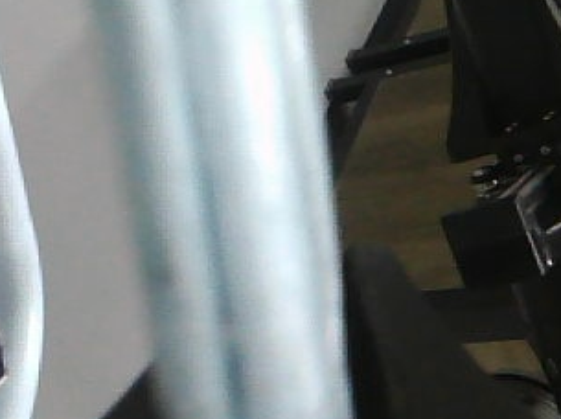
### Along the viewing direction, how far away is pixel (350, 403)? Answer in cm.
roughly 9.7 centimetres

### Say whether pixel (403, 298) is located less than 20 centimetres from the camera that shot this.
yes

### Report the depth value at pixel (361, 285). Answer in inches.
roughly 4.1 inches

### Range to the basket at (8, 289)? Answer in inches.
roughly 9.4 inches

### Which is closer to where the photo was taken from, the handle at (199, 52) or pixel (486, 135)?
the handle at (199, 52)

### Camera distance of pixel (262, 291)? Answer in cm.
roughly 9.5 centimetres

